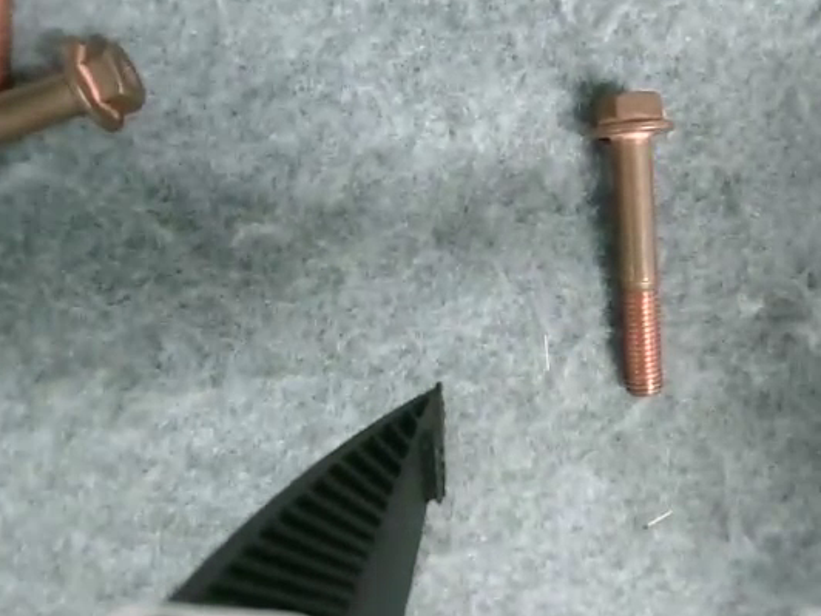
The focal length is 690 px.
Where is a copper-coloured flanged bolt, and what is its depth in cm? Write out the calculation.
Position in the image: (631, 118)
Edge pixels: (625, 359), (634, 91)
Span in pixels = √((634 - 625)² + (359 - 91)²) = 268 px
Real span ≈ 6.7 cm
Depth = focal length · real span / span in pixels = 690 · 6.7 / 268 = 17.2 cm
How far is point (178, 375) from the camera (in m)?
0.166
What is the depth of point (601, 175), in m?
0.178
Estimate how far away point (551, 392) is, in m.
0.179
